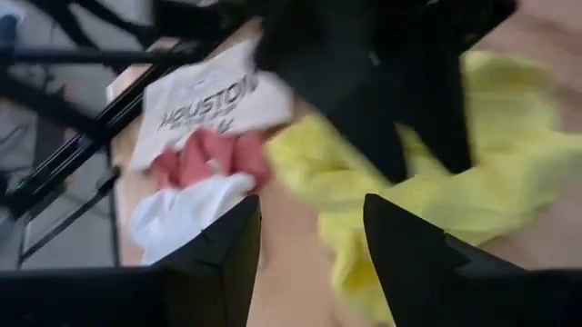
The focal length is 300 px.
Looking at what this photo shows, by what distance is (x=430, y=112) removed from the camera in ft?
0.439

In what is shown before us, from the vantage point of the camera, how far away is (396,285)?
0.274 feet

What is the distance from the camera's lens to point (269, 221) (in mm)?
336

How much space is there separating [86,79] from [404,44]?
331.3 cm

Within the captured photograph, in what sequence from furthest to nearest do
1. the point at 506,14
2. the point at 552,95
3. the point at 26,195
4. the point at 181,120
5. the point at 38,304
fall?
the point at 26,195
the point at 181,120
the point at 552,95
the point at 506,14
the point at 38,304

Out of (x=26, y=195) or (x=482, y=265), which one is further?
(x=26, y=195)

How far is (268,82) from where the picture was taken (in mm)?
391

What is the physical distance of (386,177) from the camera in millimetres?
116

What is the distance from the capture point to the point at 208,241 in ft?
0.227

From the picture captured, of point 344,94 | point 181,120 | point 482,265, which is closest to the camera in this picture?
point 482,265

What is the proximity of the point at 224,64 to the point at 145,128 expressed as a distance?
0.591 ft

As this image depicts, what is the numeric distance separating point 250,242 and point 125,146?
548 millimetres

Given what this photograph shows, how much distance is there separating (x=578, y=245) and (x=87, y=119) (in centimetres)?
68.0

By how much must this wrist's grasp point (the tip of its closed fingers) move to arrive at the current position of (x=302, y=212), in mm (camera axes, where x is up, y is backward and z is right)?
(-36, -211, 3)

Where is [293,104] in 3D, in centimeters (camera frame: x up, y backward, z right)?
(7.6, -38.5, 0.5)

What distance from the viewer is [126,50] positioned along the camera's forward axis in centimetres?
49.0

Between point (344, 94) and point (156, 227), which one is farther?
point (156, 227)

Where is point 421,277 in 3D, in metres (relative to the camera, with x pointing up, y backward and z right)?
(-0.028, -0.071, 0.032)

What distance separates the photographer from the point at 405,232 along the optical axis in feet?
0.256

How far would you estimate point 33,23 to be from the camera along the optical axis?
3353 mm

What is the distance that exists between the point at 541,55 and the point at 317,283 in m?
0.300

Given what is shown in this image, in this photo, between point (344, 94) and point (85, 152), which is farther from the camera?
point (85, 152)

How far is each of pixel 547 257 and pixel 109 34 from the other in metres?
3.157

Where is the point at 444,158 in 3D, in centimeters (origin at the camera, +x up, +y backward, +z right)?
(0.2, -13.1, 6.9)

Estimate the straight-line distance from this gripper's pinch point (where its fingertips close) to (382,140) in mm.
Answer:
37

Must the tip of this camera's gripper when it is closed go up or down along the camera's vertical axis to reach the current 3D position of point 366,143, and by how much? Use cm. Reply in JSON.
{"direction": "up", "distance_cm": 2.6}

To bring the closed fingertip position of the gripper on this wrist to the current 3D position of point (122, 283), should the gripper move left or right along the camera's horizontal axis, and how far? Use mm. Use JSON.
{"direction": "left", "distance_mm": 30}
